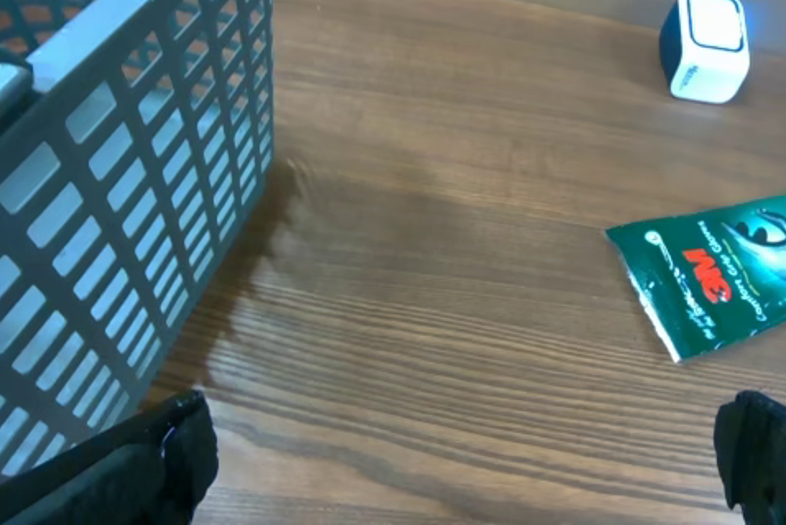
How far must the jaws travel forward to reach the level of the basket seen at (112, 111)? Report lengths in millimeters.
153 millimeters or so.
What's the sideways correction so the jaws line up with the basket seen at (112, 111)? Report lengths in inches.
Maybe 6.0 inches to the left.
